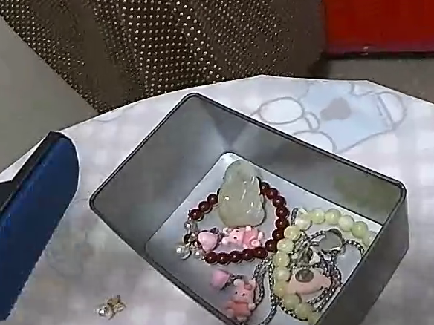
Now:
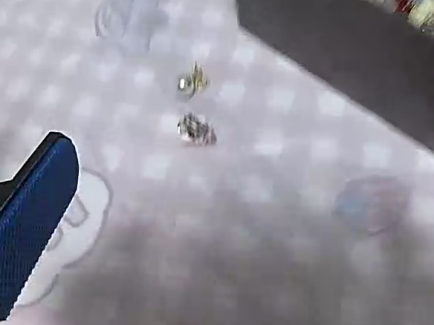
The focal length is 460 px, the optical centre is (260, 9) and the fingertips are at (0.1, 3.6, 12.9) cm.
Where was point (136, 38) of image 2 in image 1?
[73, 267]
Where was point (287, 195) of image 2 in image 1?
out of view
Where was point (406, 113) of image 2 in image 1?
out of view
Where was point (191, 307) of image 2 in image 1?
out of view
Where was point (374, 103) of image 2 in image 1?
out of view
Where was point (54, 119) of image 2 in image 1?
out of view
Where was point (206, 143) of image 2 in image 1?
out of view
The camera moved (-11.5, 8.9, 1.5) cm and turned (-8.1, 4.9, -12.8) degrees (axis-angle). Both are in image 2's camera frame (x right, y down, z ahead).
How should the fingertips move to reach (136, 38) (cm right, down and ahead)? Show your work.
Match in image 1: (73, 267)
Lens distortion: too large to triangulate
Depth by eye ≈ 25.6 cm
Right of the camera ≈ -7.1 cm
Down from the camera ≈ 1.7 cm
Offset = (right, down, depth) - fingertips = (-7.1, 1.7, 25.6) - (0.1, 3.6, 12.9) = (-7.2, -1.9, 12.7) cm
If I closed now, would that point be between the fingertips? no
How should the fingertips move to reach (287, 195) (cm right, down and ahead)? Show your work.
Match in image 1: out of view, so can't triangulate
Depth by eye ≈ 18.5 cm
Right of the camera ≈ 1.2 cm
Down from the camera ≈ 8.0 cm
Offset = (right, down, depth) - fingertips = (1.2, 8.0, 18.5) - (0.1, 3.6, 12.9) = (1.1, 4.4, 5.6) cm
If I closed now, would that point be between the fingertips? no
